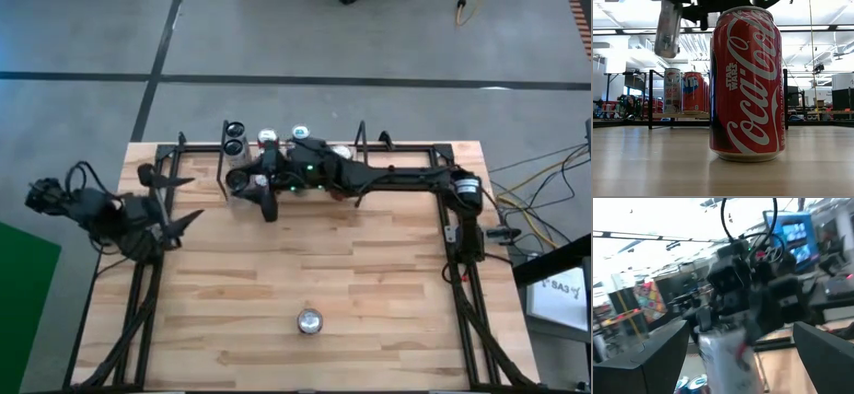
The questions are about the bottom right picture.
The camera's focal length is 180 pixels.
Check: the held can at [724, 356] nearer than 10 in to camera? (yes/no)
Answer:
Yes.
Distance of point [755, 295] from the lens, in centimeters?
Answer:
I'd estimate 22.1 cm.
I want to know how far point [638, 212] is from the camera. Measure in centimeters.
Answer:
Roughly 344.4 cm.
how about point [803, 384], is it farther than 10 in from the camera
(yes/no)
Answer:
Yes.
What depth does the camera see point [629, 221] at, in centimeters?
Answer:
Depth: 335.9 cm.
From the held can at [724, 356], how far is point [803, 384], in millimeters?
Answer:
It comes to 490 mm.
